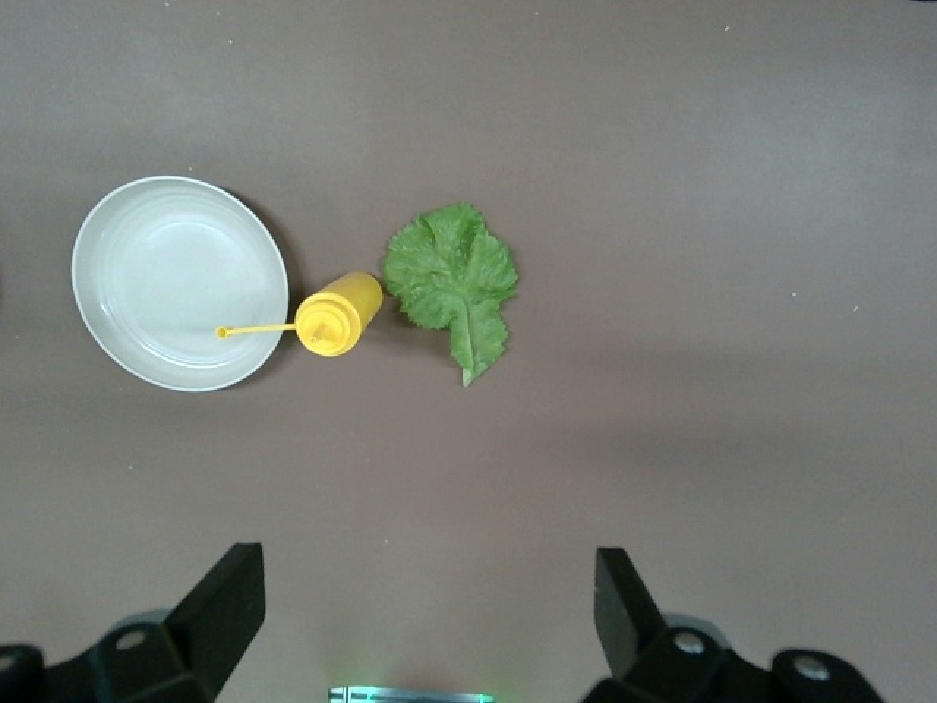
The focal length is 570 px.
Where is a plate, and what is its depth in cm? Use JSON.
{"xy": [173, 259], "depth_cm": 52.9}
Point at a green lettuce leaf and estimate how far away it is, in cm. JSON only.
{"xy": [450, 271], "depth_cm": 52.9}
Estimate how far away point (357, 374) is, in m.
0.567
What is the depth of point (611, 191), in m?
0.525
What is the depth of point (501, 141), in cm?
51.2
